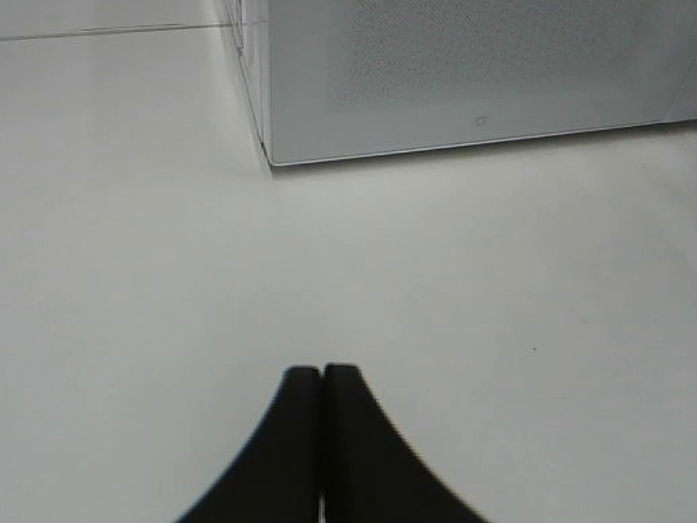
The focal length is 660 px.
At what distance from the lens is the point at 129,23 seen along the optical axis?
661 millimetres

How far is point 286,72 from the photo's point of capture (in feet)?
1.457

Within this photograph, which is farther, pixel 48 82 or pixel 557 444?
pixel 48 82

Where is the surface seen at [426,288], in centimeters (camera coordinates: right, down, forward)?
(5.3, 1.8, 45.5)

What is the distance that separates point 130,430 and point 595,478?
0.855ft

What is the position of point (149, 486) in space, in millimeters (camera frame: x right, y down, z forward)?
(-107, 120, 355)

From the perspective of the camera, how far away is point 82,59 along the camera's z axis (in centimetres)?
61.4

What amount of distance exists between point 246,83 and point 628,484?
42.9 cm

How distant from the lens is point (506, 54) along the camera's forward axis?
48.0 centimetres

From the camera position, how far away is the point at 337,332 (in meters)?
0.427

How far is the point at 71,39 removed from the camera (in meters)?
0.635

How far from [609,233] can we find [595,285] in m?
0.056

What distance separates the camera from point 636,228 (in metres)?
0.509

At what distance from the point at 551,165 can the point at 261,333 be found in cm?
28.6

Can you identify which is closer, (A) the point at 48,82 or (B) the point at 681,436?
(B) the point at 681,436

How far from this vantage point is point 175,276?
1.474ft

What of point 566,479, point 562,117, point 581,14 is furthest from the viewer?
point 562,117

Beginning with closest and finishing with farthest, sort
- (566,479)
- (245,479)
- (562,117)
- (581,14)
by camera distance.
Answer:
(245,479)
(566,479)
(581,14)
(562,117)

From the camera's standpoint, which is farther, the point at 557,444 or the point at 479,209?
the point at 479,209

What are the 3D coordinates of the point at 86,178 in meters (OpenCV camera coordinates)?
(-0.205, -0.065, 0.509)

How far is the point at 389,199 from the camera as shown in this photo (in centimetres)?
51.2

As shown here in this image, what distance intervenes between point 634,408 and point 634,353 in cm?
4.1

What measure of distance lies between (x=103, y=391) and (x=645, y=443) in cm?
31.6
